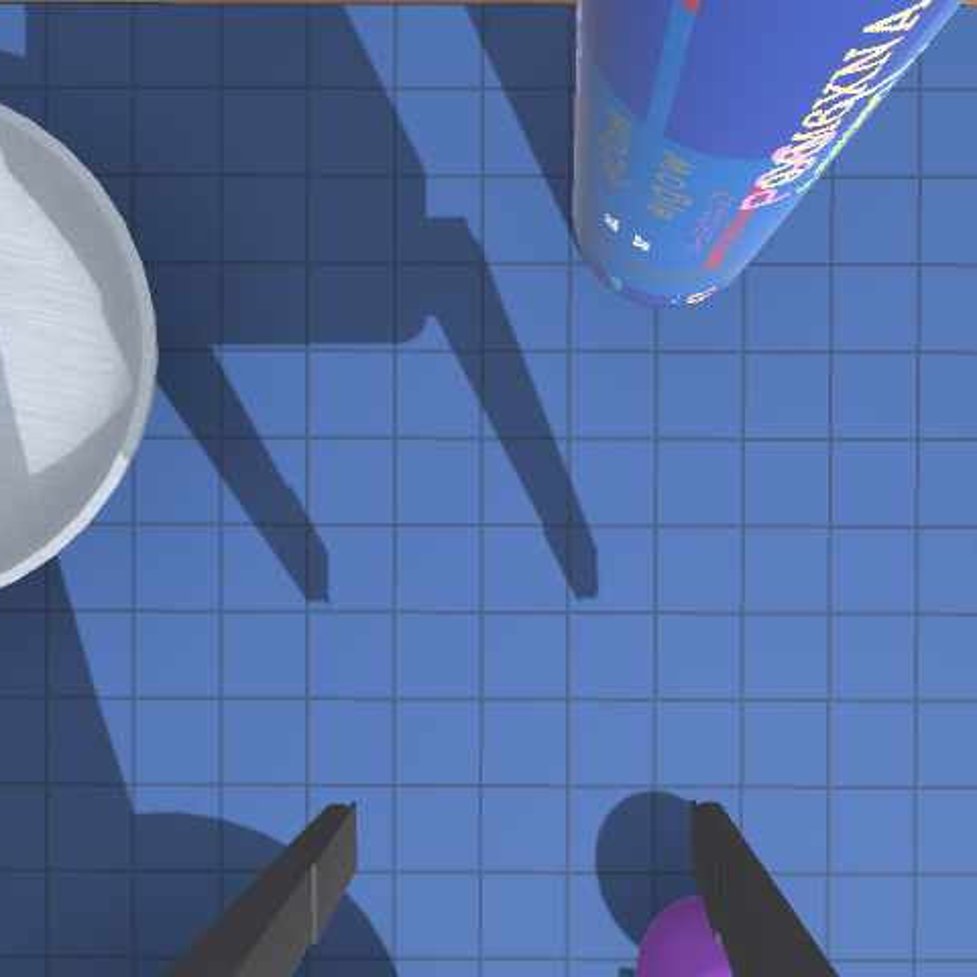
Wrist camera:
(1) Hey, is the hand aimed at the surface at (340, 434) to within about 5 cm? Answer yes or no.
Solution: No
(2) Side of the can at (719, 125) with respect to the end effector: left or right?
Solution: Right
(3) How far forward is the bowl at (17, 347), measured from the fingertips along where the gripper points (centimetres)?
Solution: 5.1 cm
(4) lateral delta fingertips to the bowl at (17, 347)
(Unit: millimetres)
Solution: 147 mm left
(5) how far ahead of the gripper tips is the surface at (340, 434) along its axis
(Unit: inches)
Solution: 2.2 in
